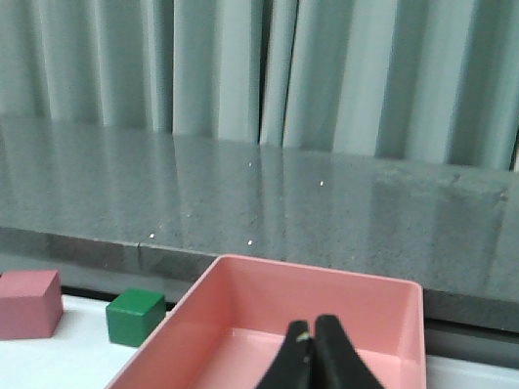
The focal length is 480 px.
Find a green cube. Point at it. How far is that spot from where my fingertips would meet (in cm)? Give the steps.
Where the fingertips would meet: at (321, 355), depth ≈ 11.7 cm
Green cube: at (133, 315), depth ≈ 54.8 cm
Forward = object depth - fingertip depth = 54.8 - 11.7 = 43.1 cm
Right of the fingertips ≈ -20.2 cm
Down from the fingertips ≈ 7.2 cm
Straight-line distance = √(forward² + right² + down²) = √(43.1² + (-20.2)² + 7.2²) = 48.1 cm
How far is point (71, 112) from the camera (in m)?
1.264
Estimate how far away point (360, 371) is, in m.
0.087
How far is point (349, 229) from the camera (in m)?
0.702
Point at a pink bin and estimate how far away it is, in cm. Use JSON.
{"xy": [190, 376], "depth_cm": 50.3}
